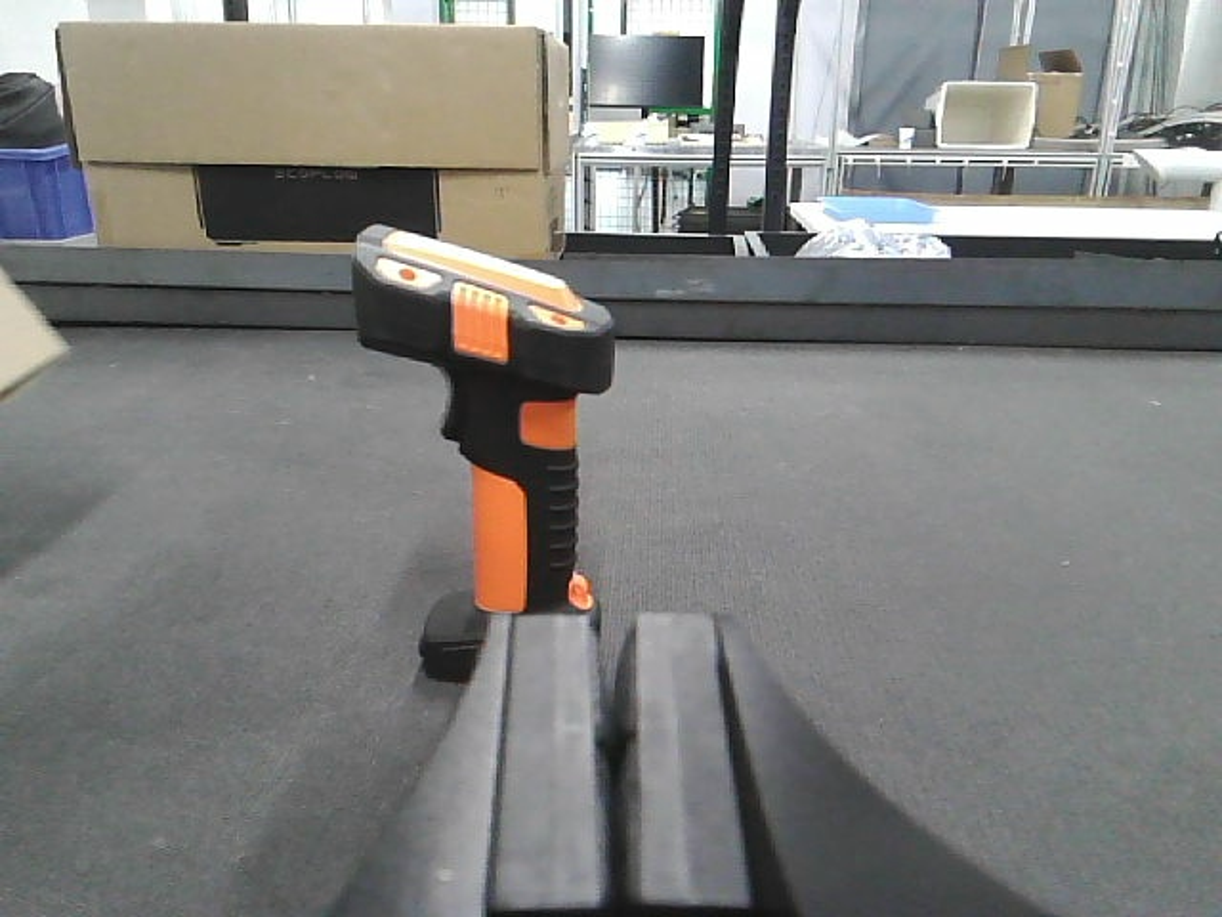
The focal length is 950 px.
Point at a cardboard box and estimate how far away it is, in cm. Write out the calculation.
Position in the image: (256, 134)
Edge pixels: (71, 135), (568, 143)
Size in the image = sqrt((568 - 71)^2 + (143 - 135)^2) = 497 px
True size ≈ 50.3 cm
Distance from the camera = focal length * true size / size in the image = 950 * 50.3 / 497 = 96.1 cm
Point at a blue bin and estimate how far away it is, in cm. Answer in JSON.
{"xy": [44, 201], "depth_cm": 168.4}
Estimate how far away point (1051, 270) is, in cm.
92.7
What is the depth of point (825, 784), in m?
0.083
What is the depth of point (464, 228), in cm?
100.0
